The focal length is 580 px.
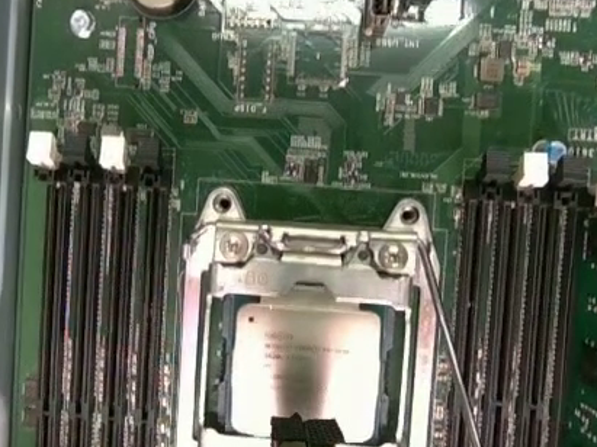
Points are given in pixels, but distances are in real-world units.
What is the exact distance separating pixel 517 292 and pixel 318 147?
0.238ft

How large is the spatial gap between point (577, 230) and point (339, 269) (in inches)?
2.73

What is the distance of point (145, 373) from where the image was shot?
174 millimetres

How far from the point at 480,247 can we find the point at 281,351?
0.216 ft

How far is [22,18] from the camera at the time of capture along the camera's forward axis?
16.8 centimetres

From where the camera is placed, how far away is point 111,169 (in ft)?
0.517

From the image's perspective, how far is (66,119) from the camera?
17.3 cm

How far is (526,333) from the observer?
0.172 meters

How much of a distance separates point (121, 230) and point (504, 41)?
0.127m

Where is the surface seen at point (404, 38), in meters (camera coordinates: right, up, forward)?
(0.032, 0.055, 0.172)

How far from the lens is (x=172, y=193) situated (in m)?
0.174

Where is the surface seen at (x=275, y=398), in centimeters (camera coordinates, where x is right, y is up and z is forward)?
(-0.7, -5.1, 16.8)

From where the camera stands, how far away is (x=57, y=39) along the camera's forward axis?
17.2 cm

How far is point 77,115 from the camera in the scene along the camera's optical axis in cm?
17.3

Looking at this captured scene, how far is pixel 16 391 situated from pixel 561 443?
0.166m

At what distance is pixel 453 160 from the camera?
0.173 metres

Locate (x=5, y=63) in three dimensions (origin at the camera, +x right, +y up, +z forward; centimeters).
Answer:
(-8.6, 4.7, 16.3)

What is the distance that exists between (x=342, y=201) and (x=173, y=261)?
0.054m
